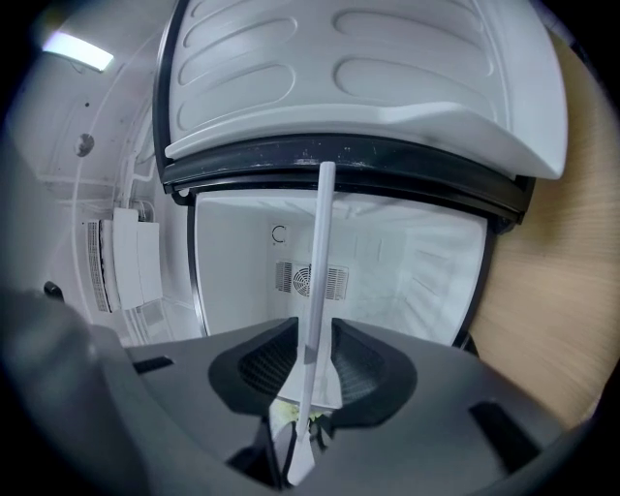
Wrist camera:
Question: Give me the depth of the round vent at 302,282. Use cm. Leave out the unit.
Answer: 37.6

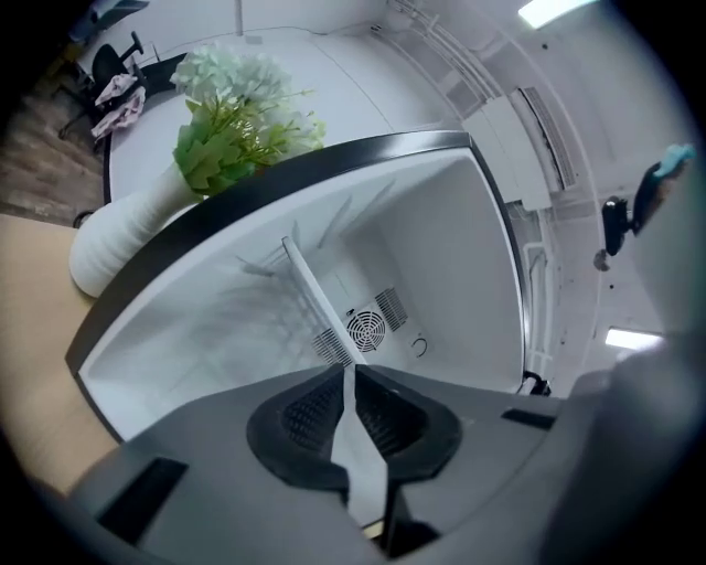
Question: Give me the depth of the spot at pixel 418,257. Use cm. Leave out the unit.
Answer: 25.7

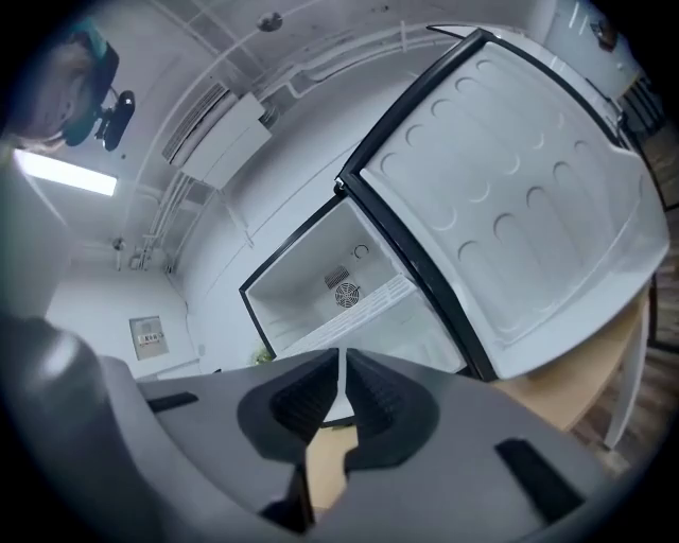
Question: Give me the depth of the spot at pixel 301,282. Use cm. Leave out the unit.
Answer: 53.5

